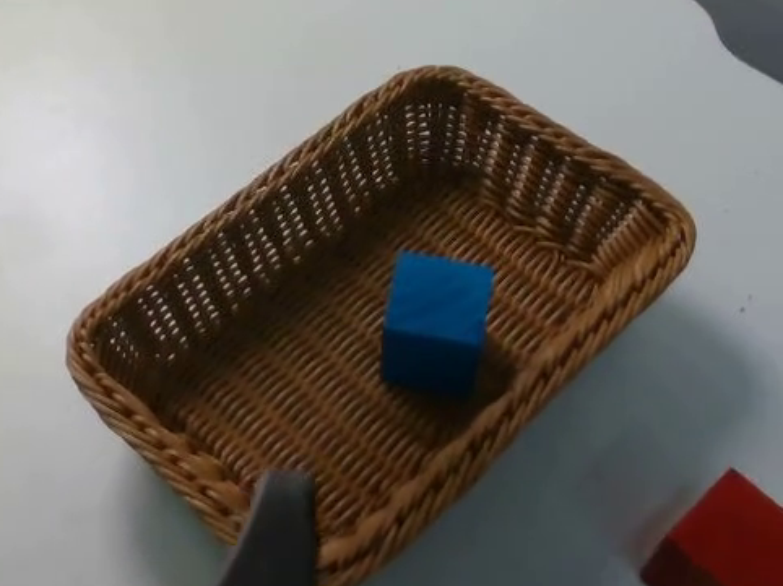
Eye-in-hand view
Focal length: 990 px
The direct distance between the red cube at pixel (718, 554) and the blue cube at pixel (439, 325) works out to 16 cm.
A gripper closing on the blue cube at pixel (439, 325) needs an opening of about 5 cm.
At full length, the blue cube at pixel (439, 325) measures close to 7 cm.
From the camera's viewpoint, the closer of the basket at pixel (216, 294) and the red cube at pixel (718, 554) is the red cube.
